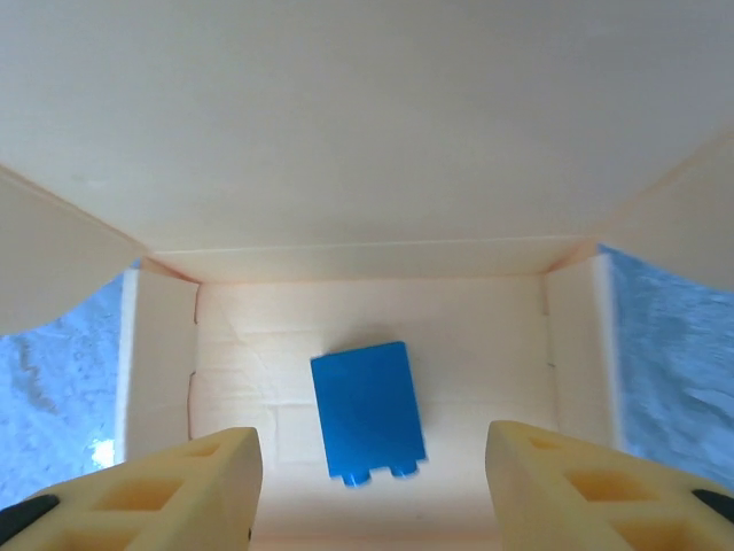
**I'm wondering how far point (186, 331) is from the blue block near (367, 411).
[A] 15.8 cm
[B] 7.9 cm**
[B] 7.9 cm

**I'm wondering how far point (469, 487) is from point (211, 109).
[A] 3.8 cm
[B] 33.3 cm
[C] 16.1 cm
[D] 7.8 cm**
[C] 16.1 cm

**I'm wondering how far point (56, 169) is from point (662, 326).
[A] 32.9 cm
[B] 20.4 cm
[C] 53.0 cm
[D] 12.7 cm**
[B] 20.4 cm

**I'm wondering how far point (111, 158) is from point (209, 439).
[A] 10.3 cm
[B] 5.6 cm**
[B] 5.6 cm

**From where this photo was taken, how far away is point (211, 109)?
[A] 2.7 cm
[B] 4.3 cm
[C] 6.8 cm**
[C] 6.8 cm

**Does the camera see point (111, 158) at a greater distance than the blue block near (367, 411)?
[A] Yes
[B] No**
[B] No

